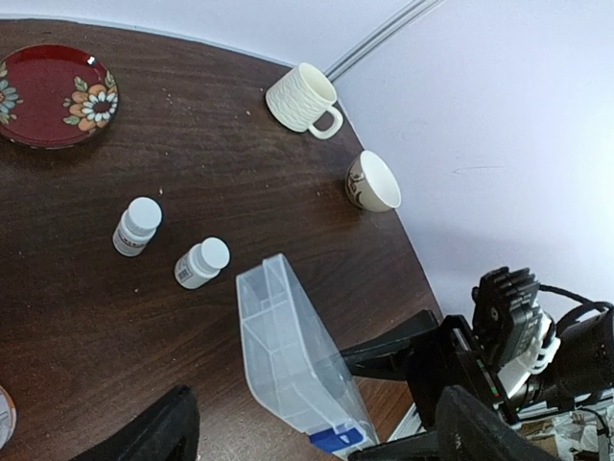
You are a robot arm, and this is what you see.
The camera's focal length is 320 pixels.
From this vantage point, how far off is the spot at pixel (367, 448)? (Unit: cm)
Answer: 15cm from the camera.
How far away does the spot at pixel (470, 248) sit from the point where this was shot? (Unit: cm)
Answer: The depth is 68cm.
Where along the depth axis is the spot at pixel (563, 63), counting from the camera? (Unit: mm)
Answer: Maybe 470mm.
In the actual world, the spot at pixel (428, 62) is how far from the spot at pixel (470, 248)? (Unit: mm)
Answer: The distance is about 444mm.
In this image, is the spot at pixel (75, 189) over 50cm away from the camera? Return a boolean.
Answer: false
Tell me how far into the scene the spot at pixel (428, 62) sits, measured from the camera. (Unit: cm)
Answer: Somewhere near 65cm.
